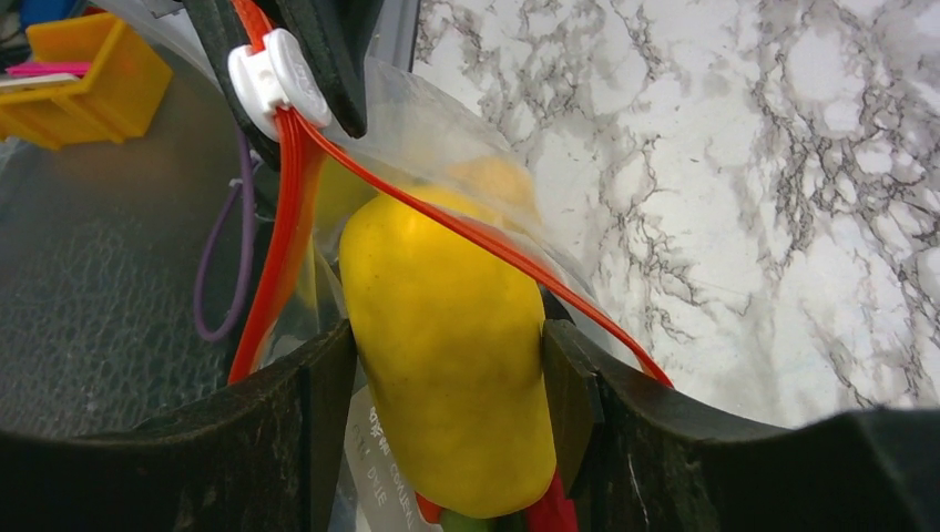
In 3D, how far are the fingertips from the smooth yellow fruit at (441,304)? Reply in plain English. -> From the end effector fingertips to the smooth yellow fruit at (441,304) it is 0.026 metres.
